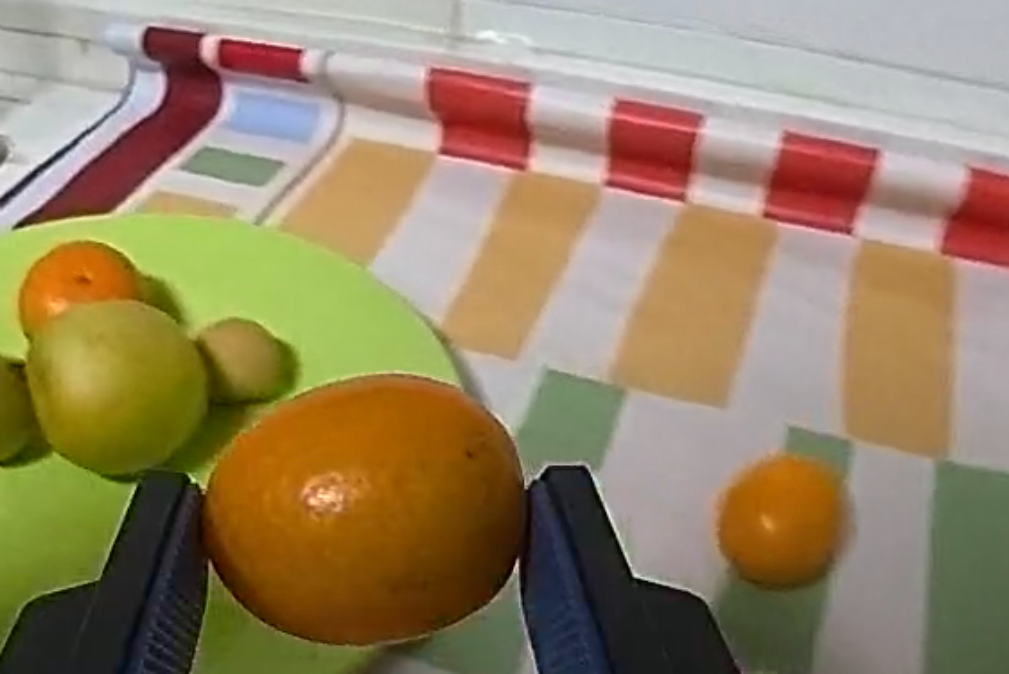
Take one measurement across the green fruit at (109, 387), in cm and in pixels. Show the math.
Physical size: about 4.8 cm
Edge pixels: (34, 406), (206, 365)
Size in pixels = sqrt((206 - 34)^2 + (406 - 365)^2) = 177 px
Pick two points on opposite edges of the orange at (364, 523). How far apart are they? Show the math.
Physical size: about 2.8 cm
Edge pixels: (364, 378), (364, 644)
Size in pixels = 644 - 378 = 266 px
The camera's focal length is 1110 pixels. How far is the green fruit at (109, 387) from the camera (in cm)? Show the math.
Distance = focal length * physical size / size in pixels = 1110 * 4.8 / 177 = 30.1 cm
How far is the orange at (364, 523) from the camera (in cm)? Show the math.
Distance = focal length * physical size / size in pixels = 1110 * 2.8 / 266 = 11.7 cm
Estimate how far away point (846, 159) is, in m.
0.37
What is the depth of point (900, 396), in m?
0.32
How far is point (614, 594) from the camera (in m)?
0.09
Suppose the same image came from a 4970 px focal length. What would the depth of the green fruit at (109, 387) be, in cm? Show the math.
Distance = focal length * physical size / size in pixels = 4970 * 4.8 / 177 = 134.8 cm
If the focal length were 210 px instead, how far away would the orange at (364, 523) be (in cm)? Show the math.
Distance = focal length * physical size / size in pixels = 210 * 2.8 / 266 = 2.2 cm
